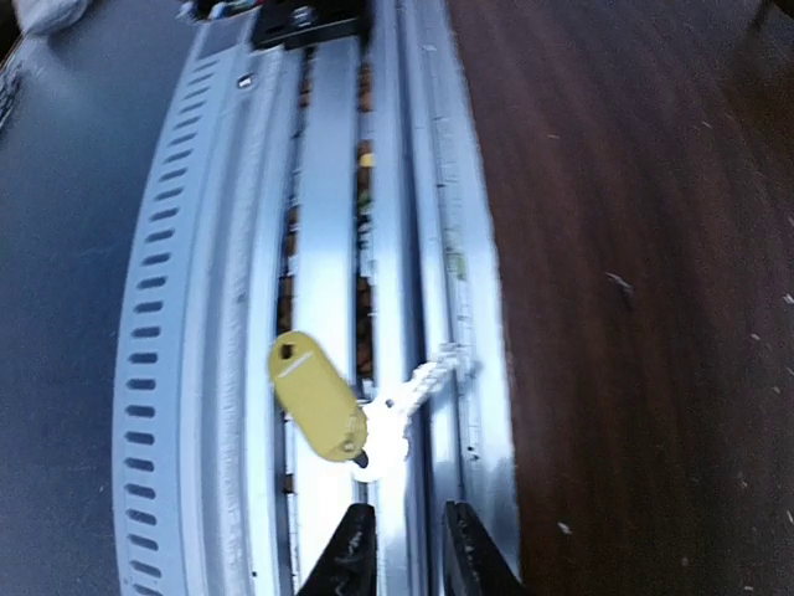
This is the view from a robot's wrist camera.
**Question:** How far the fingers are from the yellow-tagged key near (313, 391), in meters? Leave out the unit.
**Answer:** 0.06

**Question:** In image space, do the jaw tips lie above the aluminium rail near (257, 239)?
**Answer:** no

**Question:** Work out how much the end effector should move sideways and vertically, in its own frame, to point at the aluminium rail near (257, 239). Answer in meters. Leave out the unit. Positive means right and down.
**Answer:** (-0.06, -0.04)

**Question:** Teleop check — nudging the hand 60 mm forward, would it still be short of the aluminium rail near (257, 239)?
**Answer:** yes

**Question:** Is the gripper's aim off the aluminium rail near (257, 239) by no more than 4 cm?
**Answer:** no

